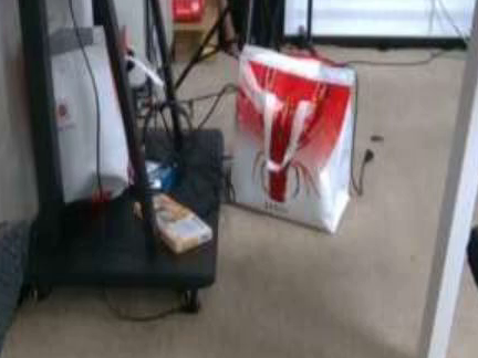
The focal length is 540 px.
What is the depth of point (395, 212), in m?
1.41
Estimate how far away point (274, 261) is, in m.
1.23
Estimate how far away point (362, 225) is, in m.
1.35
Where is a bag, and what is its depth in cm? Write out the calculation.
Location: (292, 168)
Edges: (236, 135), (351, 142)
Span in pixels = sqrt((351 - 236)^2 + (142 - 135)^2) = 115 px
Physical span ≈ 28.2 cm
Depth = focal length * physical span / span in pixels = 540 * 28.2 / 115 = 132.4 cm
